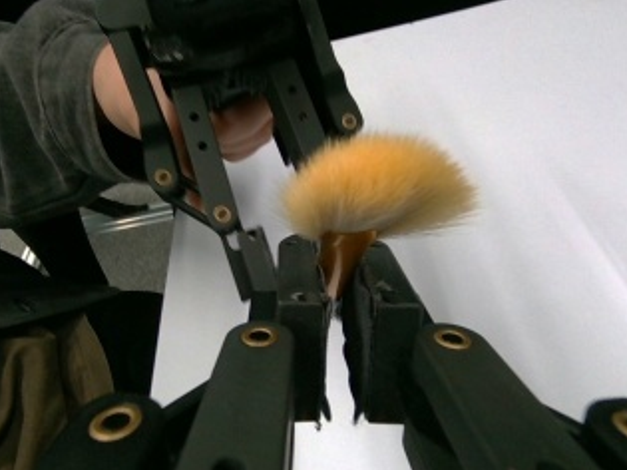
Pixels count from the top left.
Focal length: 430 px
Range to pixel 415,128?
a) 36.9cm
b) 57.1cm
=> a)
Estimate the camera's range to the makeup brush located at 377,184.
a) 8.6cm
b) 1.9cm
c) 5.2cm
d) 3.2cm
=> a)
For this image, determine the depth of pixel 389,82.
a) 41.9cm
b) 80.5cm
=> a)
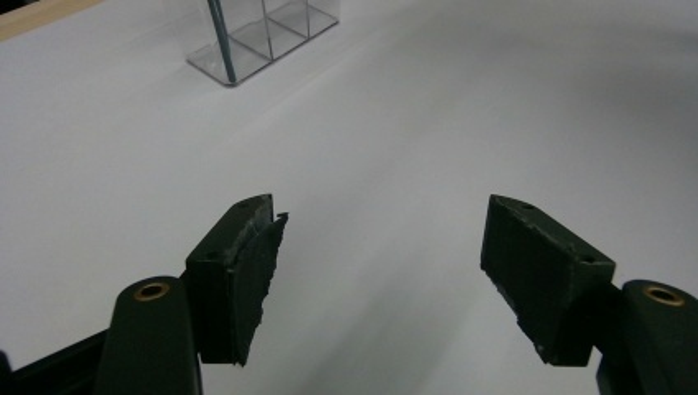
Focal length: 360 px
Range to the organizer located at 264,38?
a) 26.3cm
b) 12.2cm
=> a)
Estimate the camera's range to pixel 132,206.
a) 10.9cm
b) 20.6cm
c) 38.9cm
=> b)
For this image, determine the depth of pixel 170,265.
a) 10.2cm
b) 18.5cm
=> b)
